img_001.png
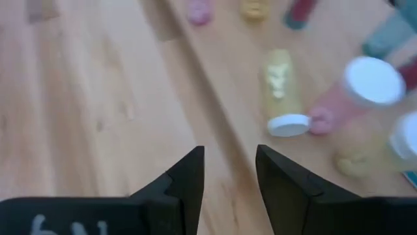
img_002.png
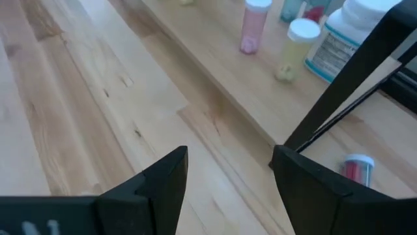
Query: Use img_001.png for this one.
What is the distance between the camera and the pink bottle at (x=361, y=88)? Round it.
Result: Around 10 cm.
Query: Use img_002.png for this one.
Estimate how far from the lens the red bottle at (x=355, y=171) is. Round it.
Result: Around 21 cm.
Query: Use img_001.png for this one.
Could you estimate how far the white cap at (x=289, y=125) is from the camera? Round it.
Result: Around 14 cm.
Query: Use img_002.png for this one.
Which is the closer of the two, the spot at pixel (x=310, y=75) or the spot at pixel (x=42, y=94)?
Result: The spot at pixel (x=310, y=75).
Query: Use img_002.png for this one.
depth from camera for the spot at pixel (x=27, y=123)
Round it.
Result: Around 25 cm.
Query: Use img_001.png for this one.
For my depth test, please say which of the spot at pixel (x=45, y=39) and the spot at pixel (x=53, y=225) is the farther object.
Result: The spot at pixel (x=45, y=39).
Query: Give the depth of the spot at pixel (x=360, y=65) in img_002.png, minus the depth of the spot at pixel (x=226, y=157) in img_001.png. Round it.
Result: -10 cm.
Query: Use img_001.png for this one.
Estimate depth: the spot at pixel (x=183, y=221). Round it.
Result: Around 6 cm.
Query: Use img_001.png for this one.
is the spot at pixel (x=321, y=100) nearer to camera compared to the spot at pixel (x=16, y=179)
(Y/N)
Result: Y.
